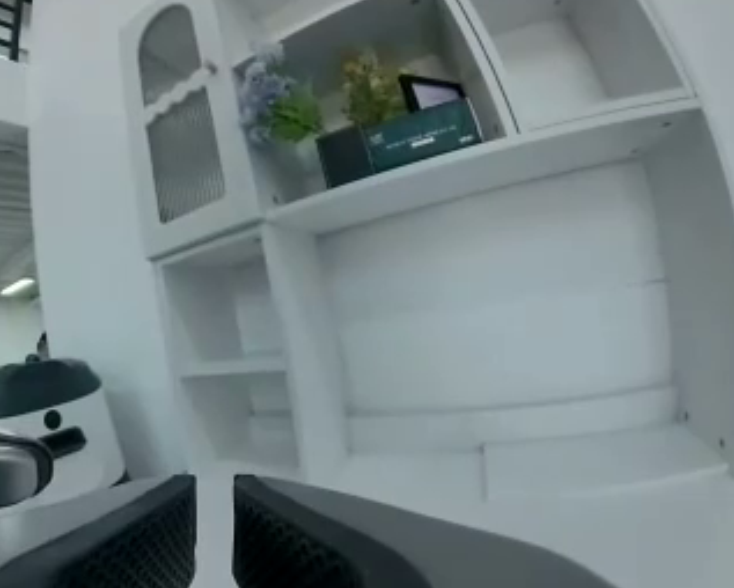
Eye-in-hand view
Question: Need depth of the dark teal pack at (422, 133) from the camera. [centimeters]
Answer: 50.9 cm

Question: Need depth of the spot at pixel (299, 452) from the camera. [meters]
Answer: 0.580 m

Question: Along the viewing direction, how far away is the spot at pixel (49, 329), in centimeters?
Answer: 112.9 cm

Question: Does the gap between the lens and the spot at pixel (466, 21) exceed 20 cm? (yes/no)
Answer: yes

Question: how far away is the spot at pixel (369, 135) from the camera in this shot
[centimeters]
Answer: 52.3 cm

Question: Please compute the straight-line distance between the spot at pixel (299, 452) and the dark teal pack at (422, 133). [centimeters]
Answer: 54.8 cm

